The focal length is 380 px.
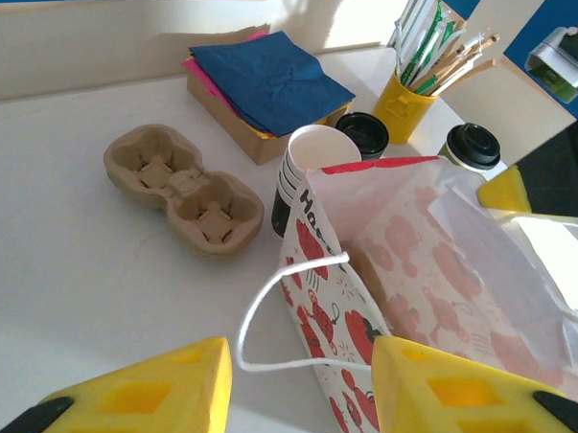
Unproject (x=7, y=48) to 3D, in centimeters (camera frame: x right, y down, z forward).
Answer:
(-39.5, -23.6, 52.9)

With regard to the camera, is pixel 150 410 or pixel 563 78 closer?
pixel 150 410

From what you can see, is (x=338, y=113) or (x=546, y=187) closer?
(x=546, y=187)

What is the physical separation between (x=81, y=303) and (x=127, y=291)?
50 mm

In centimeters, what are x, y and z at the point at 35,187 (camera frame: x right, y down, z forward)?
(-33.3, -3.8, 49.6)

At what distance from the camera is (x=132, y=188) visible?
0.45 meters

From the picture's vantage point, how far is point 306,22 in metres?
0.77

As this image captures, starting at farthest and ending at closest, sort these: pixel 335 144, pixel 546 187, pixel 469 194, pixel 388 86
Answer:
pixel 388 86
pixel 335 144
pixel 469 194
pixel 546 187

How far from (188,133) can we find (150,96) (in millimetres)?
103

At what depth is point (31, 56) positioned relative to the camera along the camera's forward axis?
0.55 meters

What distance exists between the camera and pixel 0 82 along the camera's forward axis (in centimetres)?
56.0

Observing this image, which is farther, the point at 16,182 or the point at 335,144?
the point at 16,182

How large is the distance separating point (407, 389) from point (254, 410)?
397 millimetres

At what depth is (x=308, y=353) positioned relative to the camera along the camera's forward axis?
449 millimetres

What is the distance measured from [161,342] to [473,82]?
2.673 ft

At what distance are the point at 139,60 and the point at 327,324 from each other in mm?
560

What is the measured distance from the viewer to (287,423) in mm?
413

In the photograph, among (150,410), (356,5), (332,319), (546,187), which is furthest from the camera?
(356,5)

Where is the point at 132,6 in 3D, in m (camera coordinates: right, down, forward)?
(-0.237, -0.319, 0.569)

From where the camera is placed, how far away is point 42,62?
56.7cm

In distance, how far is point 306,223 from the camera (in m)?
0.29

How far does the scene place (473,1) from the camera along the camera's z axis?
2.543ft

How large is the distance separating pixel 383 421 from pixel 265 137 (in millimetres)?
503
